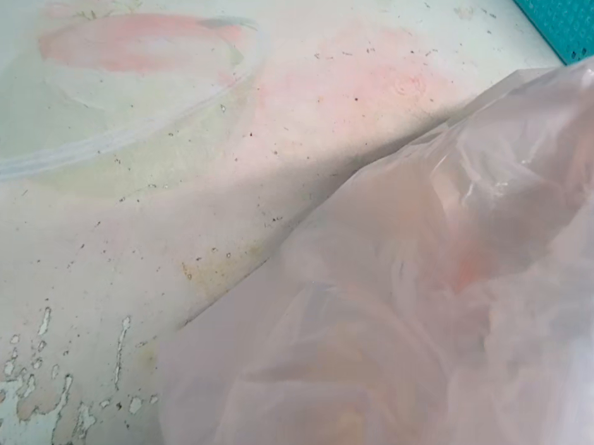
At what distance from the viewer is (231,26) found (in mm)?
452

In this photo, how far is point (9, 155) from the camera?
0.376m

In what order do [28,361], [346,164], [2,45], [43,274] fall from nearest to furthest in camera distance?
[28,361] → [43,274] → [346,164] → [2,45]

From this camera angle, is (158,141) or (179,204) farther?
(158,141)

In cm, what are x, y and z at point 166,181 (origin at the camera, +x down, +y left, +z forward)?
(-2.9, 9.3, 36.1)

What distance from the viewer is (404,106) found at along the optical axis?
0.401 meters

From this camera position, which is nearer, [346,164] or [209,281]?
[209,281]

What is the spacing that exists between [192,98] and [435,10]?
288mm

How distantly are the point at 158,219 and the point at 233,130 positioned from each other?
3.67 inches

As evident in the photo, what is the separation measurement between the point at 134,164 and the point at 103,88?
0.272ft

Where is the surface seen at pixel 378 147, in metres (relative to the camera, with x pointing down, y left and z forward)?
(-0.062, -0.075, 0.376)

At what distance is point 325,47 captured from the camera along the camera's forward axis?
17.37 inches

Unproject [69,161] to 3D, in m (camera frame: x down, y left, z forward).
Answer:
(-0.043, 0.161, 0.373)

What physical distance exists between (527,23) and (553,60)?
2.56 inches

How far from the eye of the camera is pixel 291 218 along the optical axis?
34.2 centimetres

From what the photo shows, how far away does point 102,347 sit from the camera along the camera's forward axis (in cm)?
30.2

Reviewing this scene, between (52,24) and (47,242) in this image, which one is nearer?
(47,242)

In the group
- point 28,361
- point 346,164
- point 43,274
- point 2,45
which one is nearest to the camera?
point 28,361

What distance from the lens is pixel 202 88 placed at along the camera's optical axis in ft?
1.345

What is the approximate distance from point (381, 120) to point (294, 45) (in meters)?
0.120

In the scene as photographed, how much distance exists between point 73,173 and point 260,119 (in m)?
0.141

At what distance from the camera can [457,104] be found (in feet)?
1.321

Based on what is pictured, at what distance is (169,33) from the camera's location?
0.446 m
